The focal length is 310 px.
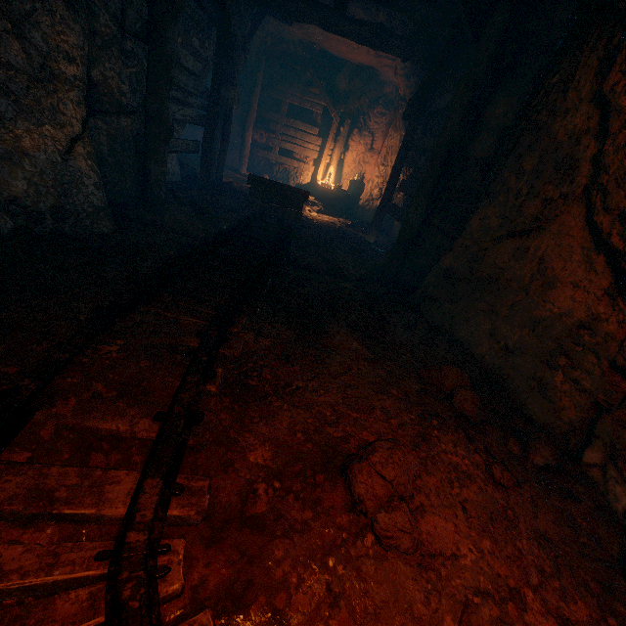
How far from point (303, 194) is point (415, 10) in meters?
3.70

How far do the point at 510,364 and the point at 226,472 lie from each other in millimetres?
2828

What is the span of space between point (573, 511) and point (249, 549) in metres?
2.22

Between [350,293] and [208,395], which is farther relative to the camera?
[350,293]

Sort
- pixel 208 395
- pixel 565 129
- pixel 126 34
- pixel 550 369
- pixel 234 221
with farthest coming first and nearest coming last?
1. pixel 234 221
2. pixel 126 34
3. pixel 565 129
4. pixel 550 369
5. pixel 208 395

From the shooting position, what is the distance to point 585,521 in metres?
2.10

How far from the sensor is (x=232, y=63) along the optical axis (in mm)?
7418

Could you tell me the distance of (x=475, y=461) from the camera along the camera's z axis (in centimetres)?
208

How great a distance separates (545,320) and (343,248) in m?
4.10

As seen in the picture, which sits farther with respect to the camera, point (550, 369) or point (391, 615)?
point (550, 369)

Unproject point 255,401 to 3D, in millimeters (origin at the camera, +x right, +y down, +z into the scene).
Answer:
(-384, 594, 2100)

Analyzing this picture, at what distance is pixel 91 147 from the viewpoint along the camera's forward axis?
3607 millimetres

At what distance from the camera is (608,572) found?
1815 mm

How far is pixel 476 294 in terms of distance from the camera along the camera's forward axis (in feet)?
11.5

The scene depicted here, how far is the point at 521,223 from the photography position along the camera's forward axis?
3.28 metres

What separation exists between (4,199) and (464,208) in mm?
5395

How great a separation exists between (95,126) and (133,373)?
4.12 metres

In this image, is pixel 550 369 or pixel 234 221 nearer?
pixel 550 369

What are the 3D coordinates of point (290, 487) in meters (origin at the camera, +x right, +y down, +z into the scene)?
(-0.11, 0.90, 1.61)

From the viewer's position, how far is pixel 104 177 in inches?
178

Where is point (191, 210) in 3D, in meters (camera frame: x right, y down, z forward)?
(-2.16, -1.81, 5.55)

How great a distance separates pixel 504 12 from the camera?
3.84 meters

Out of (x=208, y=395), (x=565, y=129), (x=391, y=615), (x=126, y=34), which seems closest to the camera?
(x=391, y=615)
